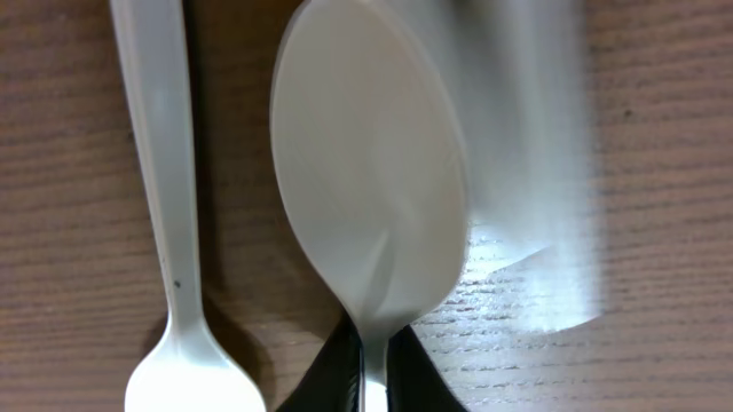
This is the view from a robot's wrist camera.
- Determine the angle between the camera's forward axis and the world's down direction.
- Approx. 27°.
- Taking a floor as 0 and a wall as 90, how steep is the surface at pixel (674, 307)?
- Approx. 0°.
